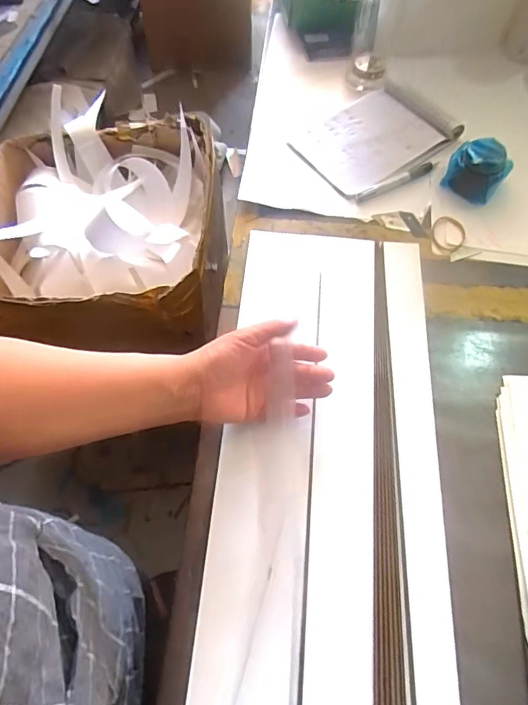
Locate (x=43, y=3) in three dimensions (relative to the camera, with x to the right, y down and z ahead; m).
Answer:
(-0.718, -1.138, 1.588)

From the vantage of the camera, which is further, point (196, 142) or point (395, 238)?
point (196, 142)

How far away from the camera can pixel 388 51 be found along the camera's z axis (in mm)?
736

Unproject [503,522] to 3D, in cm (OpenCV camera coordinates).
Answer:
(21.3, 15.1, 43.3)

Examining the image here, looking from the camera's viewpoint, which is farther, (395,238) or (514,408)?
(395,238)

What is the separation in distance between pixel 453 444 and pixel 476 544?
91 mm

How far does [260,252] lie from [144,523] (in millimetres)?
824

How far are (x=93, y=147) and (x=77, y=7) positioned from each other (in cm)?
84.9

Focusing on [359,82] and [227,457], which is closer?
[227,457]

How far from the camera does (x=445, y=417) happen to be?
489 mm

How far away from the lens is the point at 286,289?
564 millimetres

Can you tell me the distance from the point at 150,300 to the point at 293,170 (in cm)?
35.2

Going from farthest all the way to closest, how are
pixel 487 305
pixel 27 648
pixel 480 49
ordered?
pixel 480 49 → pixel 487 305 → pixel 27 648

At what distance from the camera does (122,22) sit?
83.54 inches

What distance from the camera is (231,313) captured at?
1.810 feet

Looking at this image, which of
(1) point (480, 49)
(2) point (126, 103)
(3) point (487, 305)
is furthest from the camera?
(2) point (126, 103)

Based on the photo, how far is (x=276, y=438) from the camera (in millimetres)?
468

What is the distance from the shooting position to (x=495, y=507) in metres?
0.441

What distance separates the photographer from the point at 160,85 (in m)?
2.372

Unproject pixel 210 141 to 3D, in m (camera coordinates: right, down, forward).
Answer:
(-0.116, -0.452, 1.045)

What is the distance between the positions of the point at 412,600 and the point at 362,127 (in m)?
0.600

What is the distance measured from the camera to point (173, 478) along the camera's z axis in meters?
1.219

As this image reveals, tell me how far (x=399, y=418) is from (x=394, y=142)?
0.404 metres
